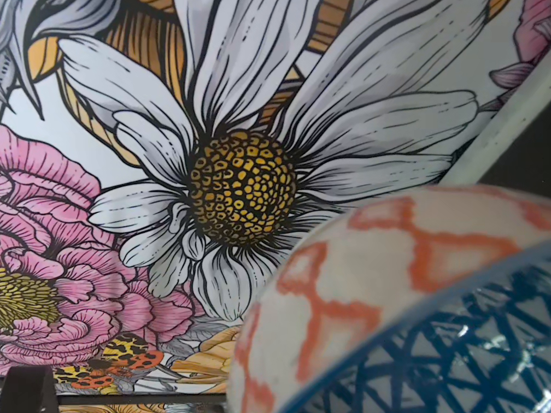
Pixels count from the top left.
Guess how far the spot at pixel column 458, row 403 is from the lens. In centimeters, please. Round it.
Around 13 centimeters

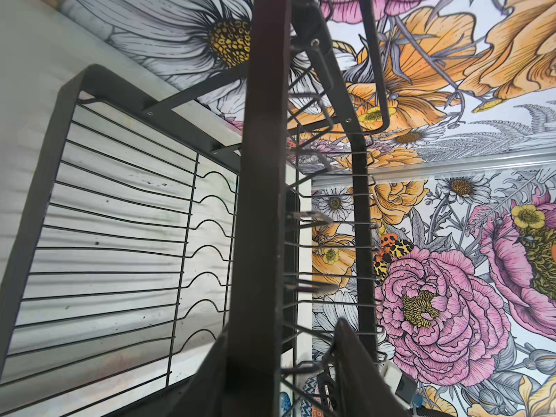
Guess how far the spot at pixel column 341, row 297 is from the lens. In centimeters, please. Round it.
Around 77 centimeters

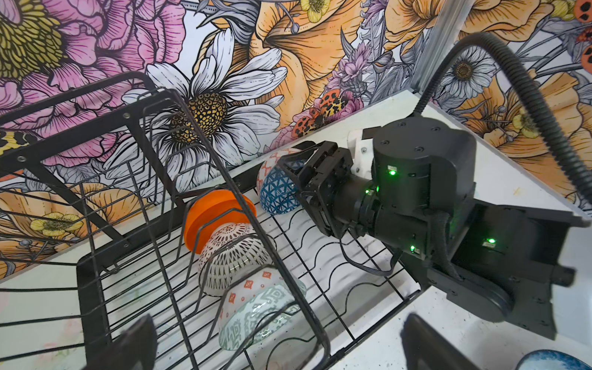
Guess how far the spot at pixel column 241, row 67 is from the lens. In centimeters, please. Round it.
Around 39 centimeters

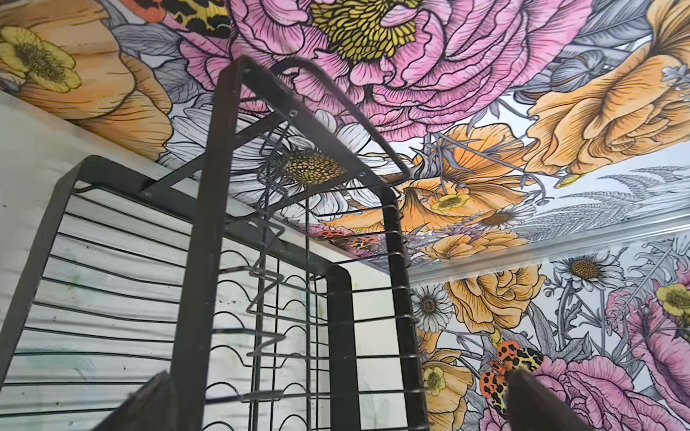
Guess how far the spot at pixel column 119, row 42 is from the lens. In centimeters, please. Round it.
Around 27 centimeters

